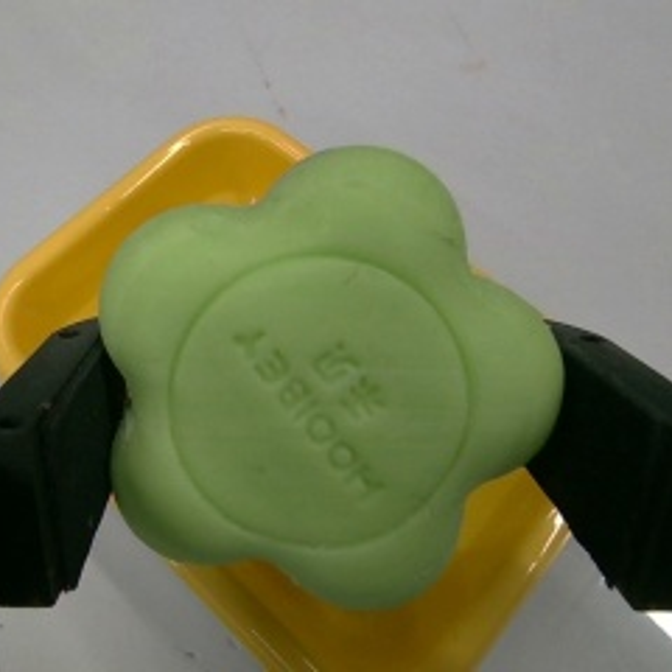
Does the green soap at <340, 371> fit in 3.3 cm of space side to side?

no

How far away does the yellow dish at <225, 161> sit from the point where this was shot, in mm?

approx. 166 mm

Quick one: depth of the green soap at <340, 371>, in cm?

approx. 7.3 cm

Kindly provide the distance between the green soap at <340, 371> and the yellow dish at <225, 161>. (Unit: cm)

approx. 10.8 cm

